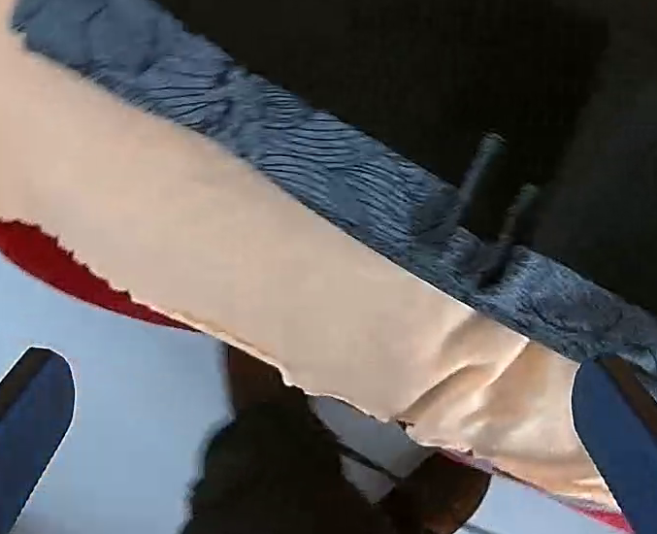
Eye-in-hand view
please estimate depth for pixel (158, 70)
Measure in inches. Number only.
9.1

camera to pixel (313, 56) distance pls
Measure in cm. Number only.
24.6

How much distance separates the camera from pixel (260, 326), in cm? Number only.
28.3

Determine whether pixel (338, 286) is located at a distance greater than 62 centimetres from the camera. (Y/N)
N

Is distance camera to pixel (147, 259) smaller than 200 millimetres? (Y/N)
N

